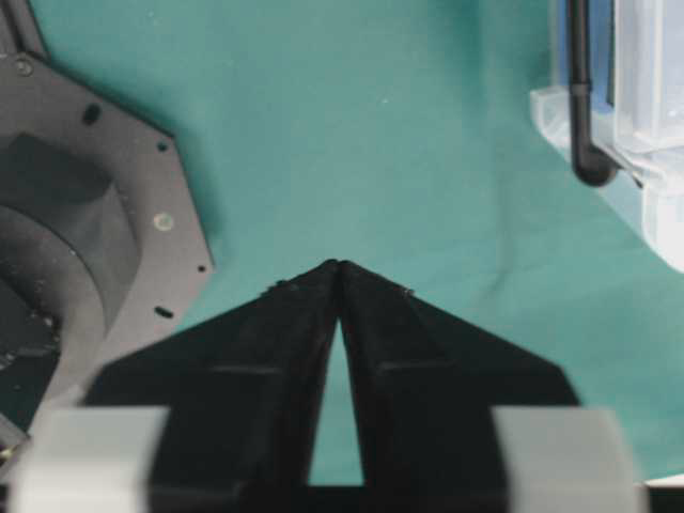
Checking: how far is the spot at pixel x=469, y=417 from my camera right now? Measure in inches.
Somewhere near 3.5 inches.
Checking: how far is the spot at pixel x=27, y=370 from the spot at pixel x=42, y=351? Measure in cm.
Just about 1.2 centimetres.
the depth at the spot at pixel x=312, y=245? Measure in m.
Maybe 0.430 metres.
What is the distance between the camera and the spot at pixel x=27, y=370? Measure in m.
About 0.345 metres from the camera.
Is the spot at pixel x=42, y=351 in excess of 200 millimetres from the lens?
yes
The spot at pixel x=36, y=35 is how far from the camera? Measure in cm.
It's about 35.5 centimetres away.
